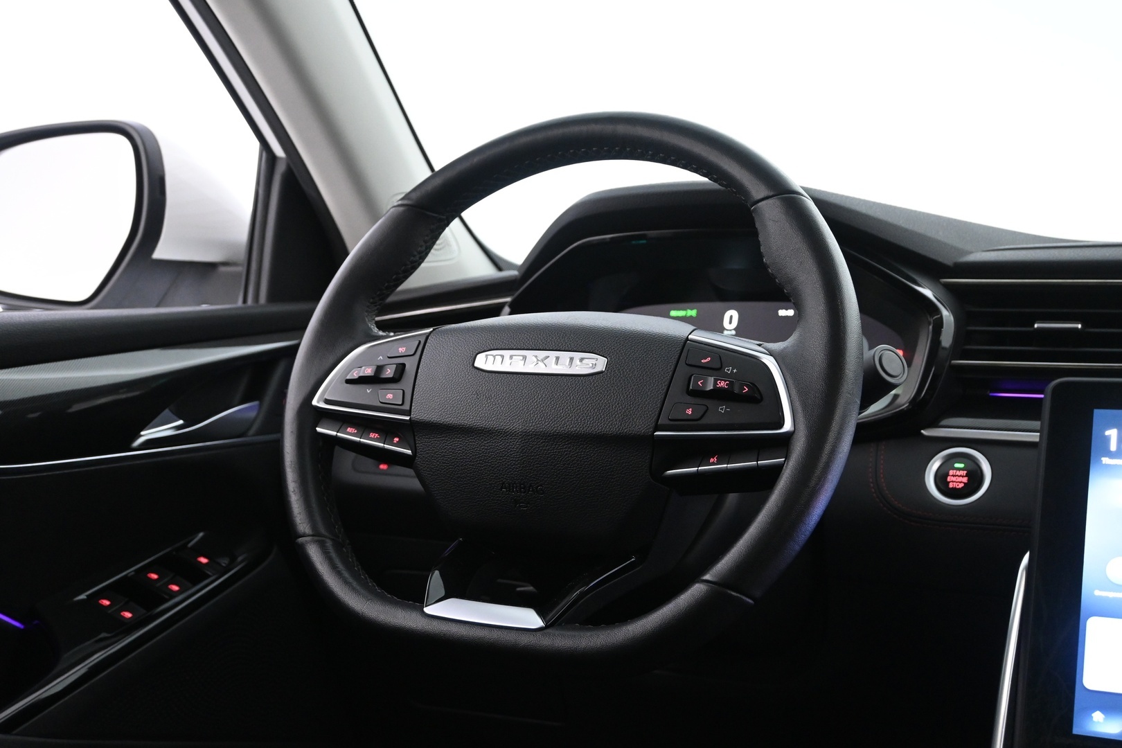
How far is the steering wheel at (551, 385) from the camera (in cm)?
75.0
